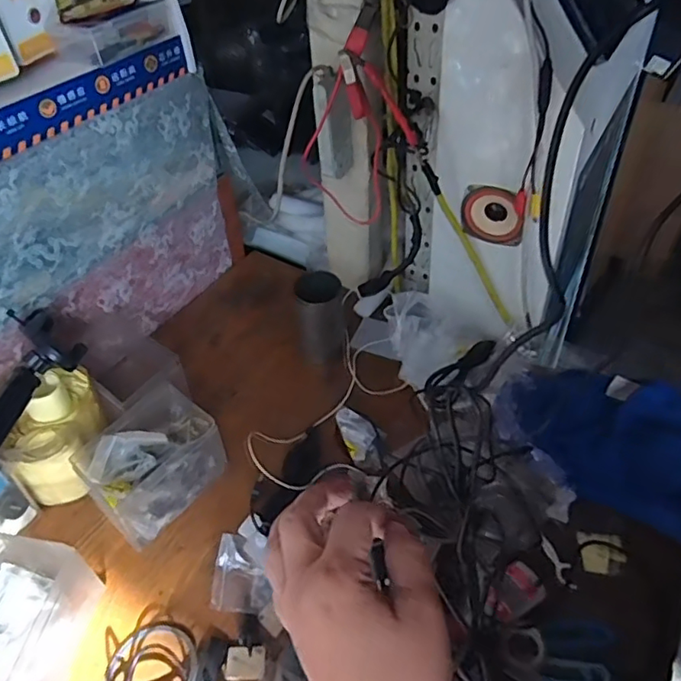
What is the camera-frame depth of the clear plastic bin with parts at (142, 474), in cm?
63.2
